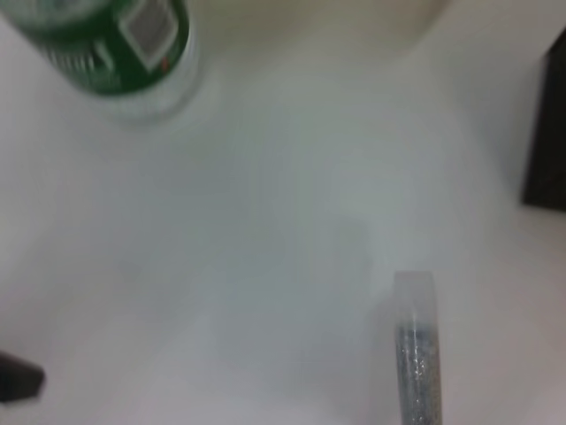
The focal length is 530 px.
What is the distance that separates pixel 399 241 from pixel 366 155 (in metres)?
0.044

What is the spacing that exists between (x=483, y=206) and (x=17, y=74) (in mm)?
244

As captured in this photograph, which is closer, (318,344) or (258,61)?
(318,344)

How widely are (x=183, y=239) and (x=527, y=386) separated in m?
0.165

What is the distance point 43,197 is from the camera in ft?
0.870

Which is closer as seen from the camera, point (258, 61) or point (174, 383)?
point (174, 383)

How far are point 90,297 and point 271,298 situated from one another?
0.085 meters

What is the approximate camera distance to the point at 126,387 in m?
0.241

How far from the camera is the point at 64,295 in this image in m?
0.253

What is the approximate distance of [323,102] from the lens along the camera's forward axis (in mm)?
266

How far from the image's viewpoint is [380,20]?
27.2cm

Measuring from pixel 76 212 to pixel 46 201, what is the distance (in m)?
0.017

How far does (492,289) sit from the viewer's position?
239 millimetres

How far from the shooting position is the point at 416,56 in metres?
0.267

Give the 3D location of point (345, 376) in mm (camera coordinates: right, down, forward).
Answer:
(25, 71, 235)

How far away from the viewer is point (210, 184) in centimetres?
26.0

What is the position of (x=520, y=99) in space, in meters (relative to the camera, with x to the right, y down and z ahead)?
(0.110, -0.054, 0.258)

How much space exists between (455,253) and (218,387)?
122mm

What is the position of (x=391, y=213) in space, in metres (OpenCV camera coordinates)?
(0.048, 0.000, 0.251)

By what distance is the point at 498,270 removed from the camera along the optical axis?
9.49 inches
